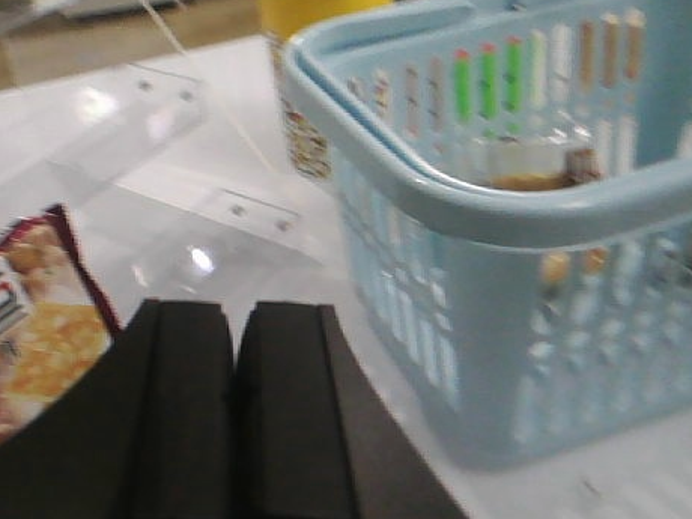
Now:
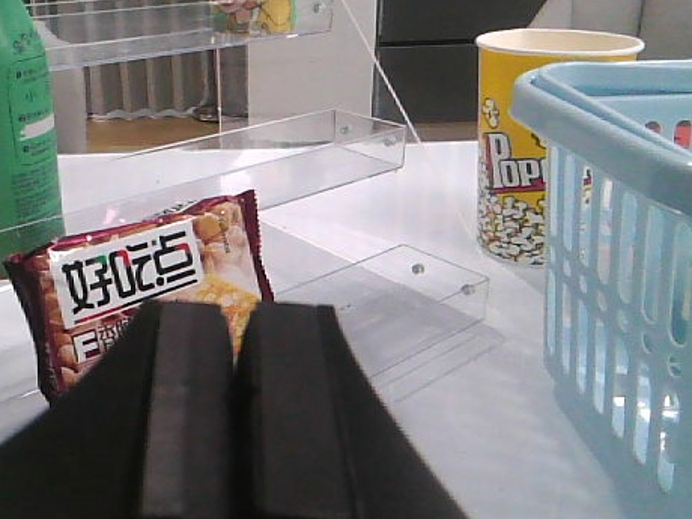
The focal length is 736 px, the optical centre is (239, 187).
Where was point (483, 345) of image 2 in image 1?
[304, 277]
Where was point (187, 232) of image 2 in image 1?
[3, 270]
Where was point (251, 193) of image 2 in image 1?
[60, 208]
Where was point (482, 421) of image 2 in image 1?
hidden
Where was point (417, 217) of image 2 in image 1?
[236, 142]
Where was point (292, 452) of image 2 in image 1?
on the gripper
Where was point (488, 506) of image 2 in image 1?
hidden
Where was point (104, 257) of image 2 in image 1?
out of view
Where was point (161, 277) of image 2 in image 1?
out of view
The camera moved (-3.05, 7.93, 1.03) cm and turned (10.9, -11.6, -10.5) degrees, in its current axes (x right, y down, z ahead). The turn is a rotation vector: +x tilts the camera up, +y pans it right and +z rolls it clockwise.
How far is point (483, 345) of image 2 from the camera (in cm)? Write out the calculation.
In image 1: (304, 277)
Lens distortion: small
With the camera's turn undone = (304, 277) rotated by (-10.9, 11.6, 10.5) degrees = (432, 456)
Parallax in y = 456 − 345 = 111 px
Pixels from centre = 456 − 187 = 269 px
Depth = (focal length × move down − pixels from centre × move ahead) / parallax = (736 × 7.93 − 269 × 1.03) / 111 = (5836.48 − 277.07) / 111 = 5559.41 / 111 = 50.1 cm
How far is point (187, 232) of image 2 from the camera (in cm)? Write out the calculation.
In image 1: (3, 270)
Lens distortion: small
With the camera's turn undone = (3, 270) rotated by (-10.9, 11.6, 10.5) degrees = (130, 378)
Parallax in y = 378 − 232 = 146 px
Pixels from centre = 378 − 187 = 191 px
Depth = (focal length × move down − pixels from centre × move ahead) / parallax = (736 × 7.93 − 191 × 1.03) / 146 = (5836.48 − 196.73) / 146 = 5639.75 / 146 = 38.6 cm
